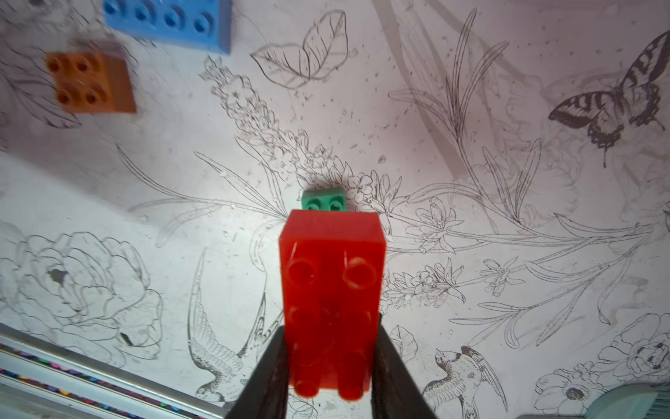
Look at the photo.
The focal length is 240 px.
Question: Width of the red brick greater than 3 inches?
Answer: Nope.

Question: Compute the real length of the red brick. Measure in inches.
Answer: It comes to about 2.4 inches.

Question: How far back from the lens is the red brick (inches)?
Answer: 2.8 inches from the camera.

